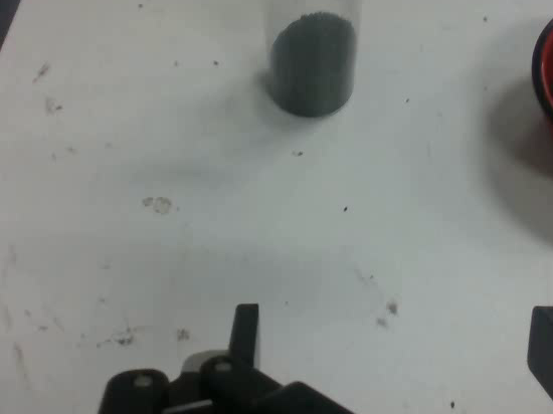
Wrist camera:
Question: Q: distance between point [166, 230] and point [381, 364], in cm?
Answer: Approx. 16.7 centimetres

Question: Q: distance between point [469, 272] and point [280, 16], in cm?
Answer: Approx. 20.2 centimetres

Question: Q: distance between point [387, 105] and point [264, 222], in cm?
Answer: Approx. 13.4 centimetres

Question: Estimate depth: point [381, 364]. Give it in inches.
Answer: Approx. 14.4 inches

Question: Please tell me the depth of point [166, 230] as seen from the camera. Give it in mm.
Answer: Approx. 417 millimetres

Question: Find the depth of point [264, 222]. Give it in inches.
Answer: Approx. 16.4 inches

